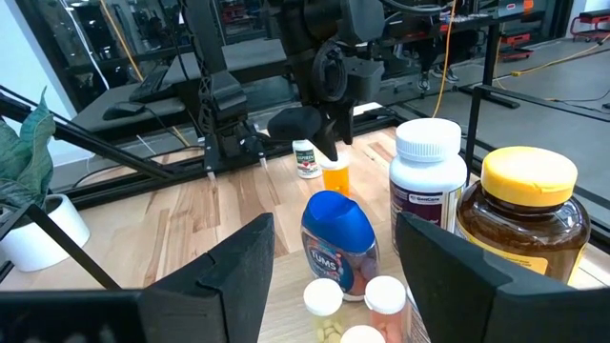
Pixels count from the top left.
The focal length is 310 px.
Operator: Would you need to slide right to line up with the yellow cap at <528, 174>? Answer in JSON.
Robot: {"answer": true}
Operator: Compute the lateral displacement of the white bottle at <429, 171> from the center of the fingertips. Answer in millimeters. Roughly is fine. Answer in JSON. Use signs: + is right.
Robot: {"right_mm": 82}
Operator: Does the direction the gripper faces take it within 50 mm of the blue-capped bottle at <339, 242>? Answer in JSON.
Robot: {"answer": false}
